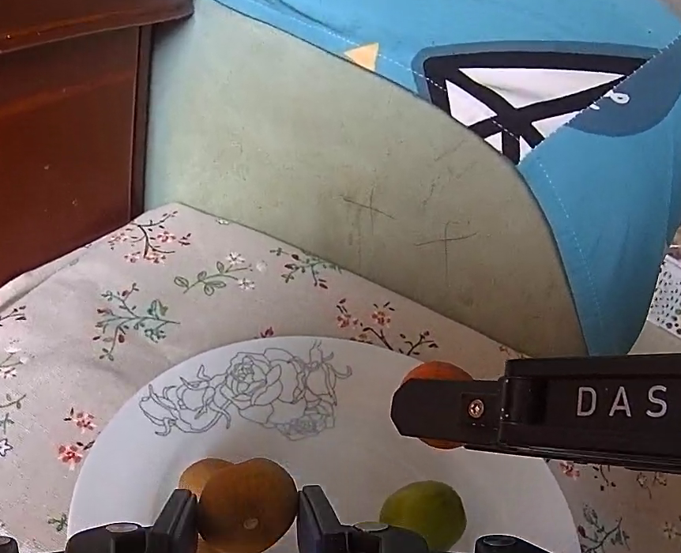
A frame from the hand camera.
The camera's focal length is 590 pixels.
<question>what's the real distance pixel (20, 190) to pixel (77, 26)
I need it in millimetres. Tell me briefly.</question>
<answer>Somewhere around 92 millimeters.</answer>
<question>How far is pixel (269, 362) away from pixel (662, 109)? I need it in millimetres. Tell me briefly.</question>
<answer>Roughly 227 millimeters in a straight line.</answer>
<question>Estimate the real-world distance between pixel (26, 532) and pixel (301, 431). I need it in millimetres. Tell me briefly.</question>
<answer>Looks like 124 millimeters.</answer>
